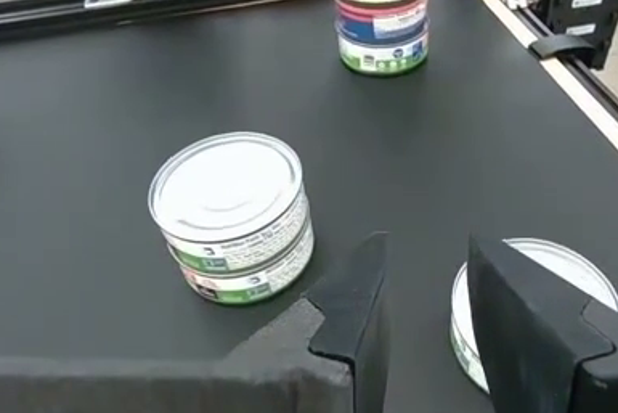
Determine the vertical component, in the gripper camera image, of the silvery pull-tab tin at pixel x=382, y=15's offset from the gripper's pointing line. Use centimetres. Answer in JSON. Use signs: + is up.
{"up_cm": 3.0}
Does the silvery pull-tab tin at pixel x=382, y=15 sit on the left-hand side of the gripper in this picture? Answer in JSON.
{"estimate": true}
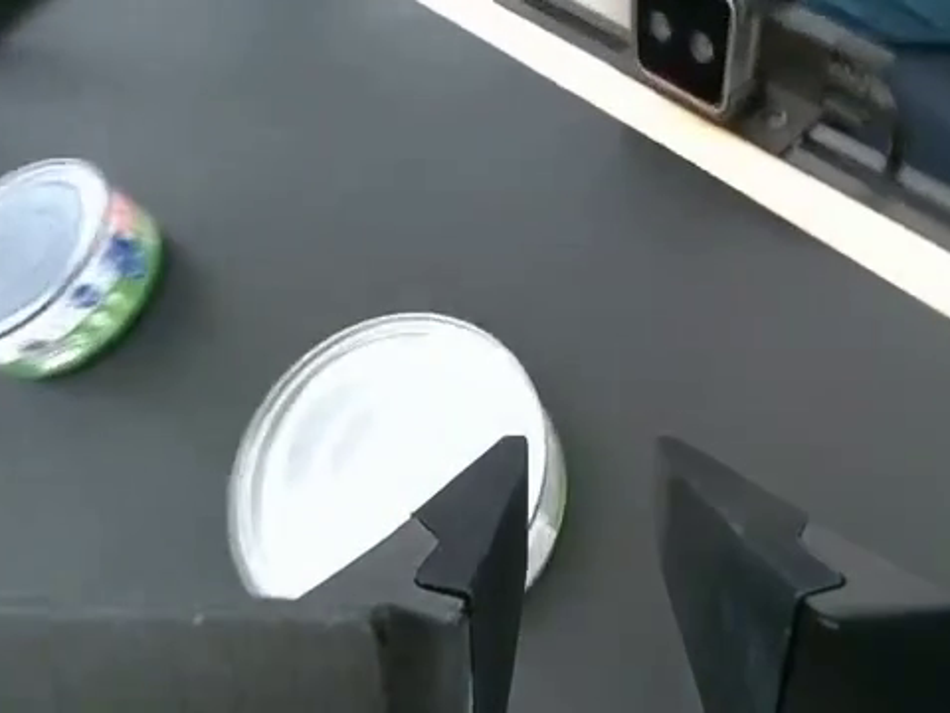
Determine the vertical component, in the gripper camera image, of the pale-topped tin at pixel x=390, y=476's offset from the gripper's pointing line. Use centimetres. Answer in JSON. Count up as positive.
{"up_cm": -2.6}
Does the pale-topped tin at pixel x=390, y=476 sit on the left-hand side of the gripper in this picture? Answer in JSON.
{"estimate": true}
